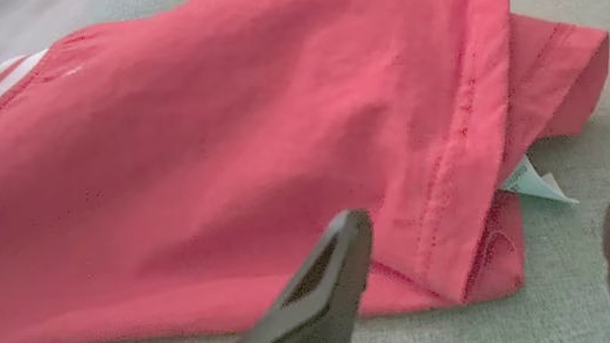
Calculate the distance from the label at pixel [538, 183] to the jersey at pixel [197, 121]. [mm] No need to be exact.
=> 114 mm
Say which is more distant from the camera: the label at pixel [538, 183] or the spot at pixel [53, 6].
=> the spot at pixel [53, 6]
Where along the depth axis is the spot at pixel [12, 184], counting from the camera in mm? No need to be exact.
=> 212 mm
